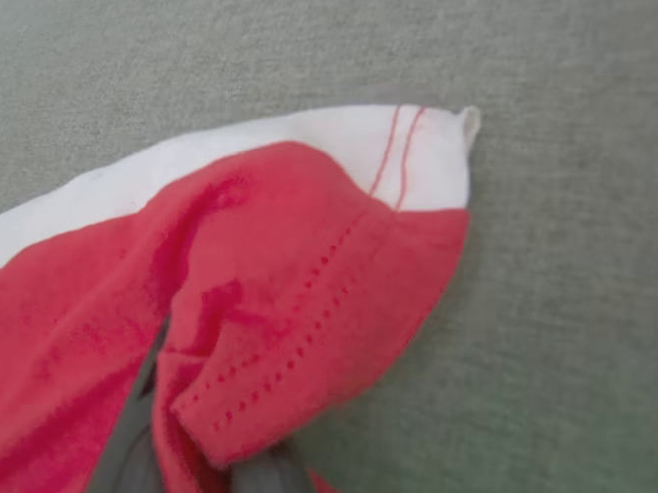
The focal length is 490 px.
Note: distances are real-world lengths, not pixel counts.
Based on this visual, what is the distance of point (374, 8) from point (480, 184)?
0.073m

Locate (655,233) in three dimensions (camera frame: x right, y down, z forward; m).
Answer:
(0.064, -0.003, 0.115)

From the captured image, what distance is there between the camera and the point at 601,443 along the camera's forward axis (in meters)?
0.105

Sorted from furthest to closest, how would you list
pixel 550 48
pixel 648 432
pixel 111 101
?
pixel 111 101
pixel 550 48
pixel 648 432

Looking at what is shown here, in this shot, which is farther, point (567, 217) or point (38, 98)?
point (38, 98)

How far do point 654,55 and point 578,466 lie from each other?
0.093m

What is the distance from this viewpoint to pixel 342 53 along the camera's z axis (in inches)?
6.27

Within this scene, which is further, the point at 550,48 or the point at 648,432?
the point at 550,48

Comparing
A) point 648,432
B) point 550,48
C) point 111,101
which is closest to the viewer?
point 648,432

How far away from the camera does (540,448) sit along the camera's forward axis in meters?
0.107

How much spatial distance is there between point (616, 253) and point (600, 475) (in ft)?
0.144

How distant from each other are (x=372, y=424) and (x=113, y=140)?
0.143 metres

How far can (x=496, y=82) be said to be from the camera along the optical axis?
5.45 inches

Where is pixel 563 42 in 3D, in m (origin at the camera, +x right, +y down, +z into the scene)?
(0.057, -0.051, 0.138)

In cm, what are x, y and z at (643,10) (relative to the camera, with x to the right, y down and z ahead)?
(7.4, -5.6, 13.5)

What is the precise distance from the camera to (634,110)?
0.413ft

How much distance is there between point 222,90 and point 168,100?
2.5 centimetres

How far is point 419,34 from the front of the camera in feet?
0.503

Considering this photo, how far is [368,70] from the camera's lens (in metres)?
0.153

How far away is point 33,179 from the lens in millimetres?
194

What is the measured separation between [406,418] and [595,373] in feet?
0.123

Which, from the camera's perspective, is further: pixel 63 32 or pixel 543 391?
pixel 63 32

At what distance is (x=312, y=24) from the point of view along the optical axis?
169mm
